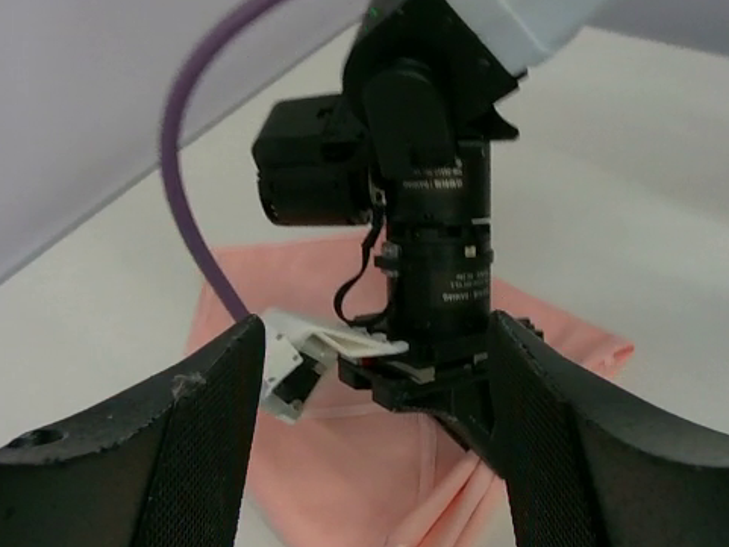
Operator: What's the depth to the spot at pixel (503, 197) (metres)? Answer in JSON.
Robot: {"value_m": 0.522}
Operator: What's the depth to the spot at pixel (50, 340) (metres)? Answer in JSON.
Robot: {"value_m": 0.517}
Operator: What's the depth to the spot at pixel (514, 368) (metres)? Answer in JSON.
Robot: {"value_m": 0.119}
